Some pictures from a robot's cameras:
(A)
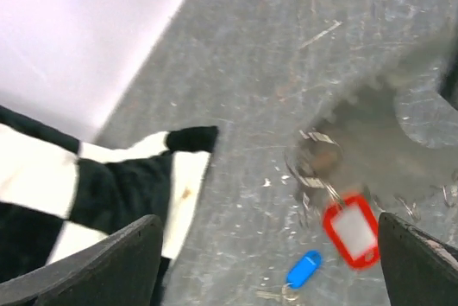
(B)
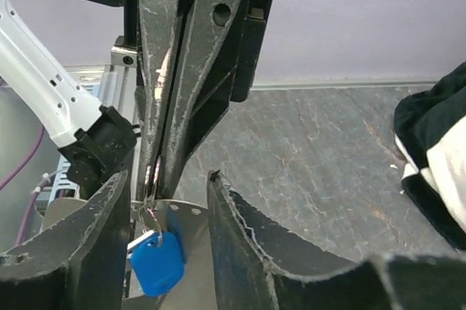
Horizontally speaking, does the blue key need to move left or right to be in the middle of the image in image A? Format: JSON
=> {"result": "left"}
